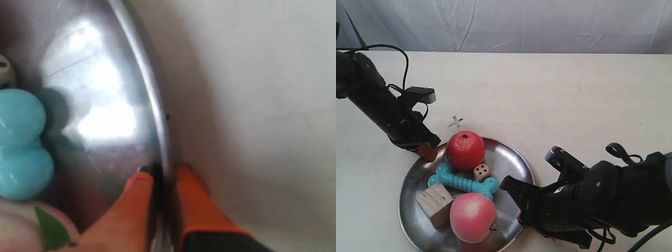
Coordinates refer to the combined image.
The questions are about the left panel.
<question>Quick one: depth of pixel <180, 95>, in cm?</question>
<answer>11.3 centimeters</answer>
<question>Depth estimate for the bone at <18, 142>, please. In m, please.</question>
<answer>0.127 meters</answer>
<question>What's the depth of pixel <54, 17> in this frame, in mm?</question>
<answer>126 millimeters</answer>
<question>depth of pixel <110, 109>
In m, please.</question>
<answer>0.126 meters</answer>
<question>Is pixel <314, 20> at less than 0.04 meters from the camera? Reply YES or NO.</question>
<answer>NO</answer>
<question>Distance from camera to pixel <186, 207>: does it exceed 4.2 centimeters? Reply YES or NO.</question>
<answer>YES</answer>
